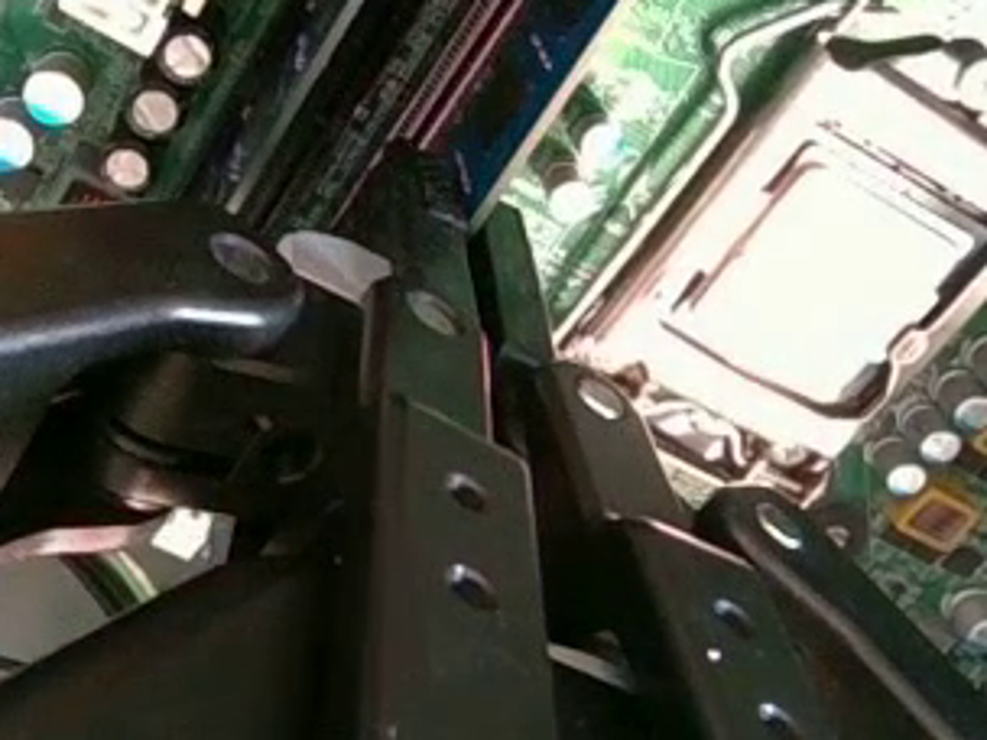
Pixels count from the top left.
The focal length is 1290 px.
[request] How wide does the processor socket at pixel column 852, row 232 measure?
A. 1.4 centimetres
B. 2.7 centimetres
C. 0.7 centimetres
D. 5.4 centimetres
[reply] D.
